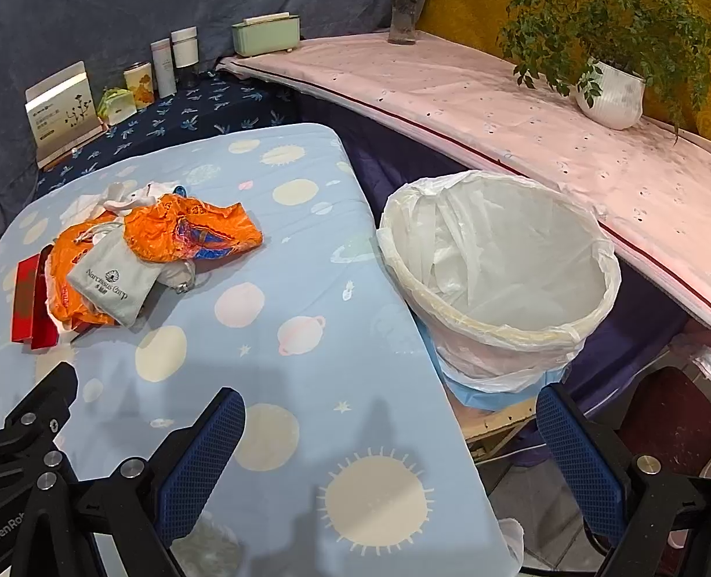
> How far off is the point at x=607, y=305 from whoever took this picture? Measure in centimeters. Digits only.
26.7
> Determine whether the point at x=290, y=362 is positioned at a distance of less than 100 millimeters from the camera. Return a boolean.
false
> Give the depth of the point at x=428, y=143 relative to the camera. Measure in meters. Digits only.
0.497
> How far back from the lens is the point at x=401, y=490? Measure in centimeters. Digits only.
20.0
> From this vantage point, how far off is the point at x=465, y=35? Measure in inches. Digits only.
39.2
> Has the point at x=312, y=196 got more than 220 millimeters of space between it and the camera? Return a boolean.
true
